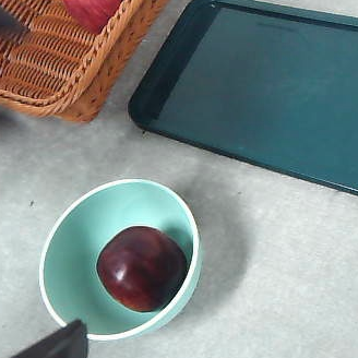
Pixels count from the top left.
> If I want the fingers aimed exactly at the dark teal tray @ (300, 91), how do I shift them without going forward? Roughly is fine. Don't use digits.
right: five centimetres, up: two centimetres
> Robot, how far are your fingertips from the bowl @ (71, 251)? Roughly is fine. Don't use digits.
twenty-nine centimetres
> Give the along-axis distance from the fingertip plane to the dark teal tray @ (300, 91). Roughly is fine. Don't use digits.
thirty-four centimetres
